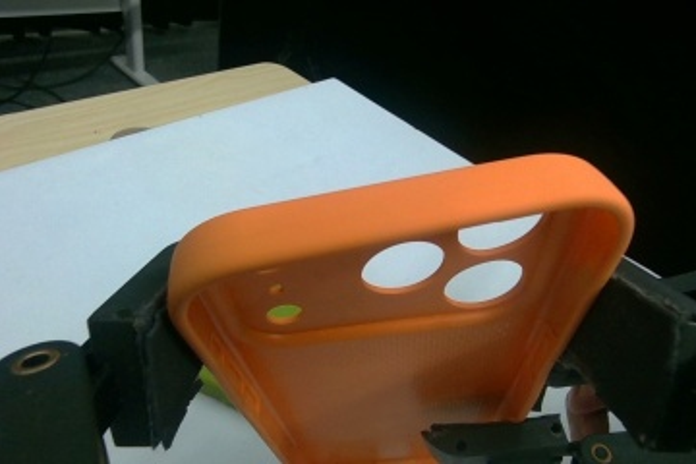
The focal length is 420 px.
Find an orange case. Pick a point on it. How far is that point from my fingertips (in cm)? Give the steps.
Where the fingertips would meet: pixel (384, 256), depth ≈ 11.2 cm
Orange case: pixel (350, 360), depth ≈ 9.2 cm
Forward = object depth − fingertip depth = 9.2 − 11.2 = -2.0 cm
Right of the fingertips ≈ -0.9 cm
Down from the fingertips ≈ 2.2 cm
Distance = √(forward² + right² + down²) = √((-2.0)² + (-0.9)² + 2.2²) = 3.1 cm
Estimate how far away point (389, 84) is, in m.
1.117
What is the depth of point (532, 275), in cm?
8.1
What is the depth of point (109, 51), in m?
1.734
